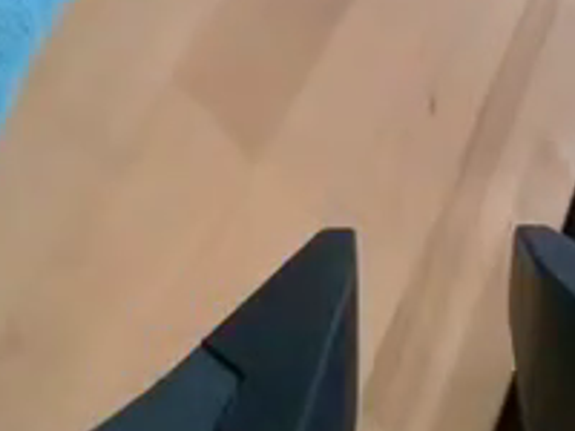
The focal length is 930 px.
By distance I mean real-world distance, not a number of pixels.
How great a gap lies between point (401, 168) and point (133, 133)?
5.31 inches

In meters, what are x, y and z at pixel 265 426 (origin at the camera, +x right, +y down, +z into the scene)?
(-0.001, 0.014, 0.063)

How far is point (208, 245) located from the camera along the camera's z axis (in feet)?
1.033

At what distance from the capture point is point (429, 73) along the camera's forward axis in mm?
402

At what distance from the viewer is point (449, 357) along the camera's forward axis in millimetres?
413

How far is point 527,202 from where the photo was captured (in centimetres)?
46.1

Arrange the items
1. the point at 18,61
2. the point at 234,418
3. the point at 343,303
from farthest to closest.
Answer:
the point at 18,61 → the point at 343,303 → the point at 234,418

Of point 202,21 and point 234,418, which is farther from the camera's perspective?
point 202,21

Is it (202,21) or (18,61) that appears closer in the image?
(18,61)

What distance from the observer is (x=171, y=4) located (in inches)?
11.94

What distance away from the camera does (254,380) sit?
69 millimetres

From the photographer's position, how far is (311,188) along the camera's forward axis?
35.0 centimetres

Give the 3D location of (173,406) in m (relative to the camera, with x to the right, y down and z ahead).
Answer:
(-0.008, 0.013, 0.066)

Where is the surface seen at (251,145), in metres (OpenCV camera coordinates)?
(-0.012, -0.025, 0.329)

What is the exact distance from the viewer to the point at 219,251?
0.319 metres

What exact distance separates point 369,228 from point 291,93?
6.6cm

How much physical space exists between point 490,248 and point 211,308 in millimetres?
171

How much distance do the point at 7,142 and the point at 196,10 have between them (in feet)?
0.272

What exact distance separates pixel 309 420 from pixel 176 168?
24.6cm

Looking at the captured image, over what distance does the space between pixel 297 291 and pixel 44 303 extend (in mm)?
200

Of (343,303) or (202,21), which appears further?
(202,21)

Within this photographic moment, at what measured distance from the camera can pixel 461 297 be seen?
0.419 metres

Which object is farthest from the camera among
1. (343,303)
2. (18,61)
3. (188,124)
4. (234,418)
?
(188,124)
